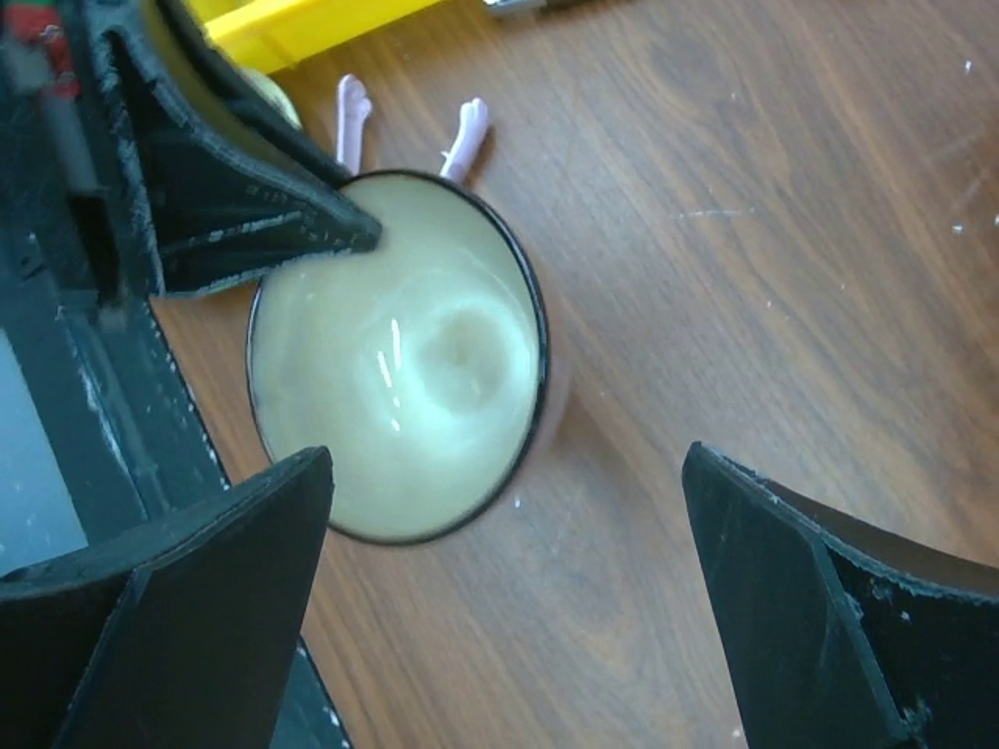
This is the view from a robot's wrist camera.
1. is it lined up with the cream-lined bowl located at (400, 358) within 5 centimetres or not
No.
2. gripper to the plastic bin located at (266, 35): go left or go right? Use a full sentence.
With the gripper as reference, the plastic bin located at (266, 35) sits to the left.
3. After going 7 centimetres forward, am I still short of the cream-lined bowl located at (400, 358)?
Yes.
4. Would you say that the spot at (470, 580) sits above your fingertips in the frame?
No.
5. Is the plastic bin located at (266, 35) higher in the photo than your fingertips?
Yes.
